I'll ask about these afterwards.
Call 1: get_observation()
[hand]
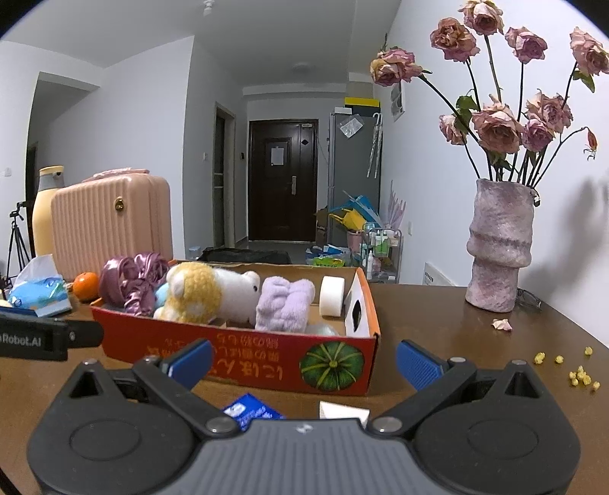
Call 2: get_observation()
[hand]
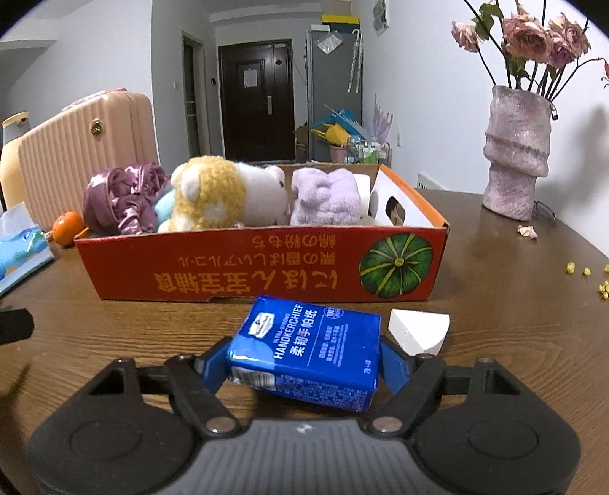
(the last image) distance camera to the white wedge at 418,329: 0.18 m
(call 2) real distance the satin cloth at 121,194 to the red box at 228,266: 0.14 m
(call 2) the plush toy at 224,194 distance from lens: 0.21 m
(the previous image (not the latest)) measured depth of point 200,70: 2.39 m
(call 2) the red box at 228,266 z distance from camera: 0.21 m
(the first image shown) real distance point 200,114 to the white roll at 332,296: 3.15 m
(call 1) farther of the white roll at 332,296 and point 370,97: point 370,97
